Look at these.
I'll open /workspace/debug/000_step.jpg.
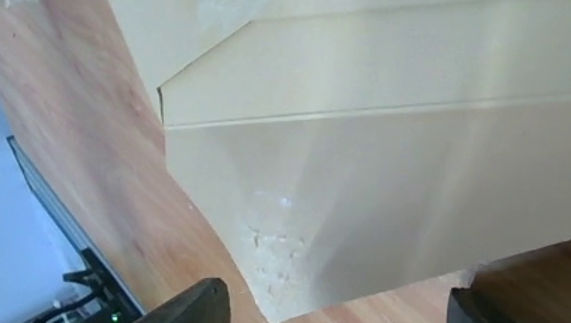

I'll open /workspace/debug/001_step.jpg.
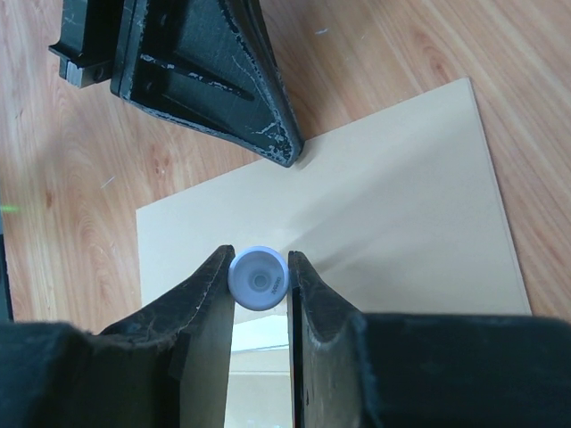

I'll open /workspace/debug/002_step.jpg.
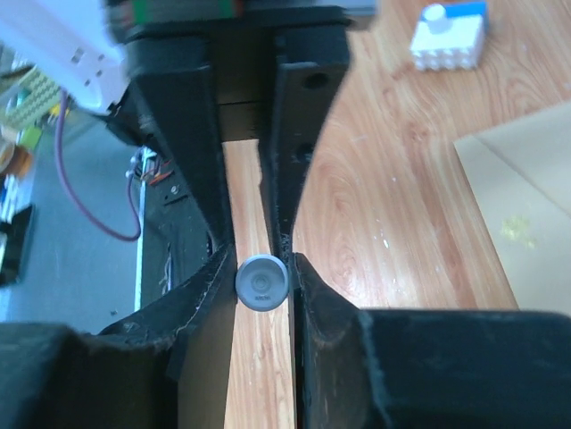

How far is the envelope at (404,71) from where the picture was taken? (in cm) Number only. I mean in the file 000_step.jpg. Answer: 11.6
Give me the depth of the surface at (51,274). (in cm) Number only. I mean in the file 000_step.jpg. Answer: 91.0
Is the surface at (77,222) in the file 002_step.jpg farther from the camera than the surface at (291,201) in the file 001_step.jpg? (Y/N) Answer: Y.
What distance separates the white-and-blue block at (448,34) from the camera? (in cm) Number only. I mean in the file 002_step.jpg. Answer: 39.9
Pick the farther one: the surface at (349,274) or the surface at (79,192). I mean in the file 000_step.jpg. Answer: surface at (79,192)
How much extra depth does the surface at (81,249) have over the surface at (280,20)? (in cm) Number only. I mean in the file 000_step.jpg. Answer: 54.6
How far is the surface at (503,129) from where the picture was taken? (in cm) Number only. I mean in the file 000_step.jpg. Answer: 10.3
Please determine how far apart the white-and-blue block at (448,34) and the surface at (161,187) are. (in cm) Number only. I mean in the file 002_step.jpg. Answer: 43.0
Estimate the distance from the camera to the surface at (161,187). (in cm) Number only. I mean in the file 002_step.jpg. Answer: 58.2
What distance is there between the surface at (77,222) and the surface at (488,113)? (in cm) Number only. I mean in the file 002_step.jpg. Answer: 64.7
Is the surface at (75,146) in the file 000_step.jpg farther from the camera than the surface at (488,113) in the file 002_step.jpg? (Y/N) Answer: Y.
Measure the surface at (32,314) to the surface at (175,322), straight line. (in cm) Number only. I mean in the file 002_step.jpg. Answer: 70.2
